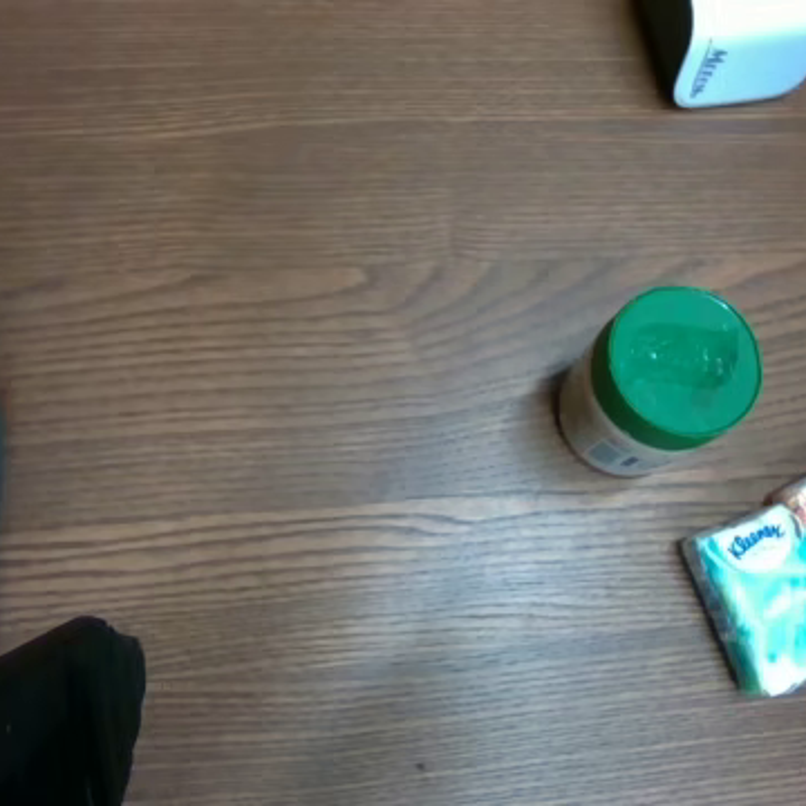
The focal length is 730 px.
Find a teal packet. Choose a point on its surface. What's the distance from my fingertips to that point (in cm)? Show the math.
Where the fingertips would meet: pixel (471, 663), depth ≈ 9.5 cm
Teal packet: pixel (757, 572), depth ≈ 32.7 cm
Forward = object depth − fingertip depth = 32.7 − 9.5 = 23.2 cm
Right of the fingertips ≈ 12.7 cm
Down from the fingertips ≈ 4.1 cm
Total distance = √(forward² + right² + down²) = √(23.2² + 12.7² + 4.1²) = 26.8 cm
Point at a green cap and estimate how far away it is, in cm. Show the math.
Position in the image: (679, 354)
Edge pixels: (619, 427), (735, 311)
Apparent span = √((735 − 619)² + (427 − 311)²) = 164 px
Physical span ≈ 6.9 cm
Depth = focal length × physical span / apparent span = 730 × 6.9 / 164 = 30.7 cm
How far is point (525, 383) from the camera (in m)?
0.370
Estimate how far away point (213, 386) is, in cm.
34.9
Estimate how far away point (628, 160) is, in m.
0.416
